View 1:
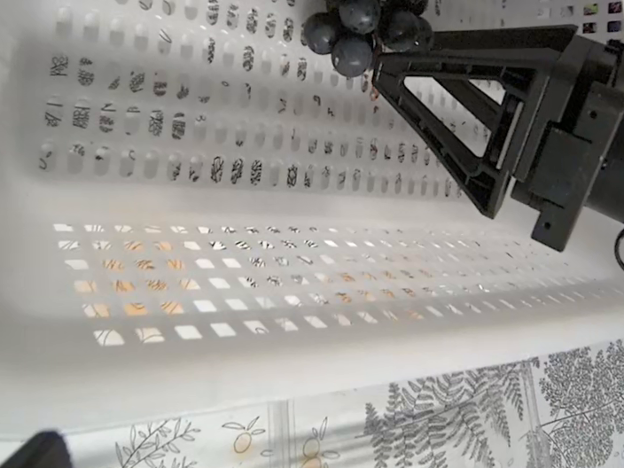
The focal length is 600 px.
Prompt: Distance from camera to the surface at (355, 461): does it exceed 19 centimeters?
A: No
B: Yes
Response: B

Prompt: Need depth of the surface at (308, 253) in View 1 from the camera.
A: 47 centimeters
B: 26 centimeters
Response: B

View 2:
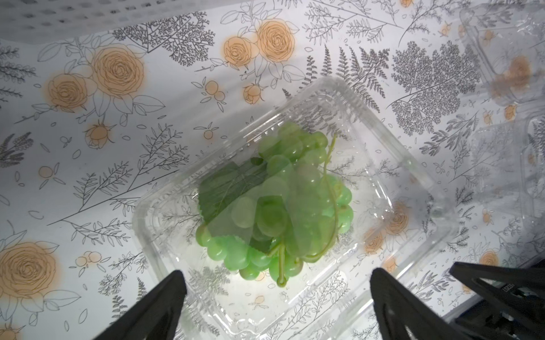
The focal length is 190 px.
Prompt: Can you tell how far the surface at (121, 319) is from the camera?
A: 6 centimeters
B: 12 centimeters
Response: A

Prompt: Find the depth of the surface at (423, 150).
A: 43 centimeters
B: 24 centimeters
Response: B

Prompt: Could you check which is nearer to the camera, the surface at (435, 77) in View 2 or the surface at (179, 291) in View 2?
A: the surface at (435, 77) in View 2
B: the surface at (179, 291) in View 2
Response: B

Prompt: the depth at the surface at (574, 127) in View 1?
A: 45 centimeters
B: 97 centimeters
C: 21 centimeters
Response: C

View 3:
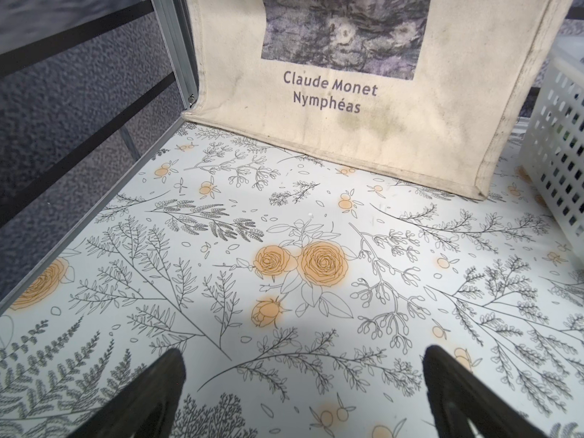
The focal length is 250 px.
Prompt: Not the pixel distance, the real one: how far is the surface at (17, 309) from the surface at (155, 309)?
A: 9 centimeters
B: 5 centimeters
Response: A

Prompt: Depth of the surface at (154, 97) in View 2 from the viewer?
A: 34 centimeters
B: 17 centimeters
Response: B

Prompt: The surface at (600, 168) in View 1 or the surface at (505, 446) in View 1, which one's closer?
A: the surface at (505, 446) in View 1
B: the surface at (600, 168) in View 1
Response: B

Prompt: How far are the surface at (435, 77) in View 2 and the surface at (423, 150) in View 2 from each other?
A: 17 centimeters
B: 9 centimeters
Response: B

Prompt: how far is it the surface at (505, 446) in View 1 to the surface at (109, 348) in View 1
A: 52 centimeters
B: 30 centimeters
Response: B

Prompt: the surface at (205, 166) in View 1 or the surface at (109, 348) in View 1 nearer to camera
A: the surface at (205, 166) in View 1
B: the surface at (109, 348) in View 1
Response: B

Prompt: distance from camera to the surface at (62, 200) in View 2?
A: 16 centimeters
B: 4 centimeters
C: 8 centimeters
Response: A

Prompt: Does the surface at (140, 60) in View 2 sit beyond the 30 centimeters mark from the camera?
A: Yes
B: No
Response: B

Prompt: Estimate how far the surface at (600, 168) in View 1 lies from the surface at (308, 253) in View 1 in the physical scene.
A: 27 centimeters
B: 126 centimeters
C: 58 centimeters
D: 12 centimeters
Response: D

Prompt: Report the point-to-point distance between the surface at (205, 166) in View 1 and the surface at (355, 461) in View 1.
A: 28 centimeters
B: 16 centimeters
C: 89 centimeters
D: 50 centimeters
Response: B

